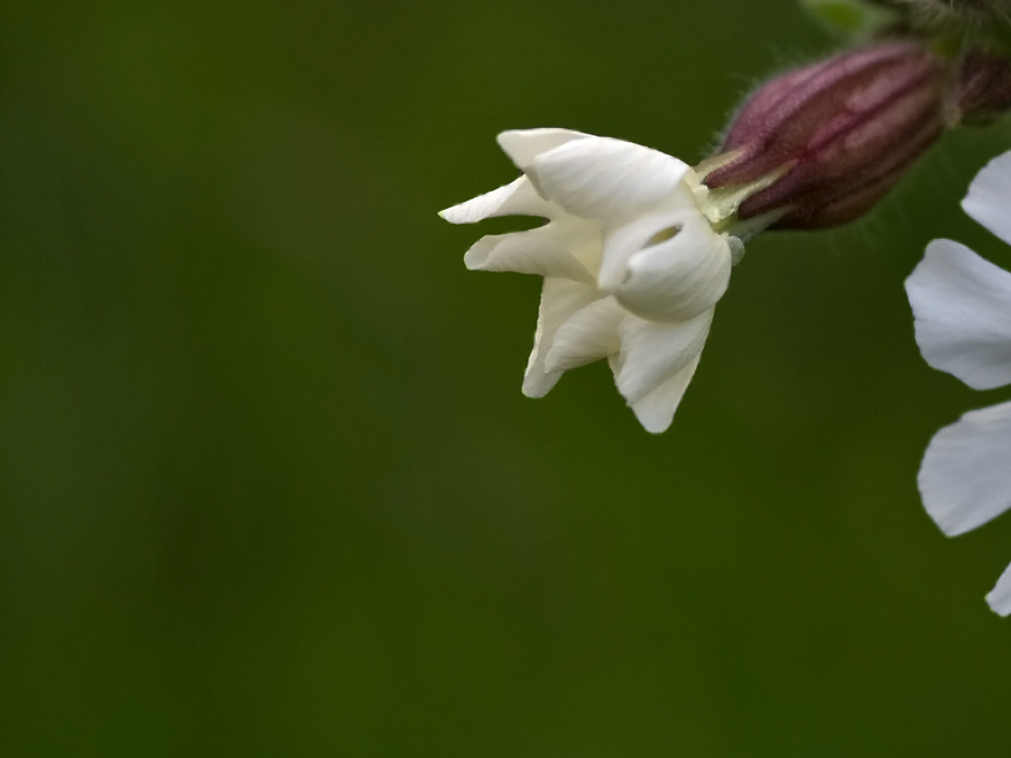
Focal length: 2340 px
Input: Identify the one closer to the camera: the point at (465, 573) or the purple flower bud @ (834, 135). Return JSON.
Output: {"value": "purple flower bud @ (834, 135)"}
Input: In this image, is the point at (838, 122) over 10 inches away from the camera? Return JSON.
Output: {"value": false}
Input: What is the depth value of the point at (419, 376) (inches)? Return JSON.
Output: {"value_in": 6.3}
